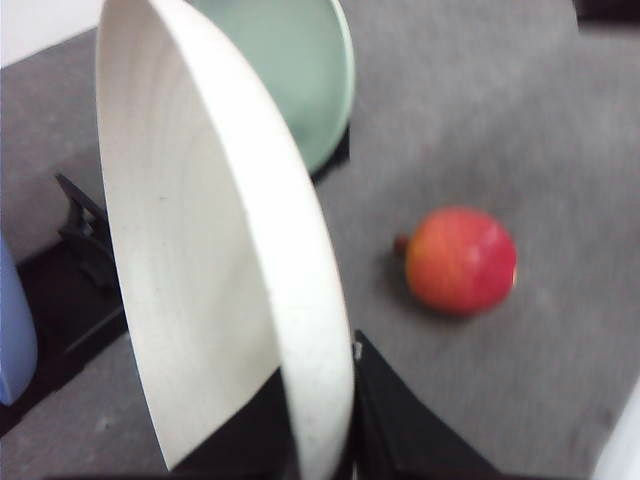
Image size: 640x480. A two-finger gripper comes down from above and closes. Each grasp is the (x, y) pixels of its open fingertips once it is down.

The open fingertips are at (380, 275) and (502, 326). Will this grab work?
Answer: No

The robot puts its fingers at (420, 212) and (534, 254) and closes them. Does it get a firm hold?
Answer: No

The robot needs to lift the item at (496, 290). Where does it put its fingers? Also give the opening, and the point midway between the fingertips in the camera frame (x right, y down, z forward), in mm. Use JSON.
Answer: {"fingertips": [[405, 234], [521, 284]], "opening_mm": 89, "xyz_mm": [93, 14, 333]}

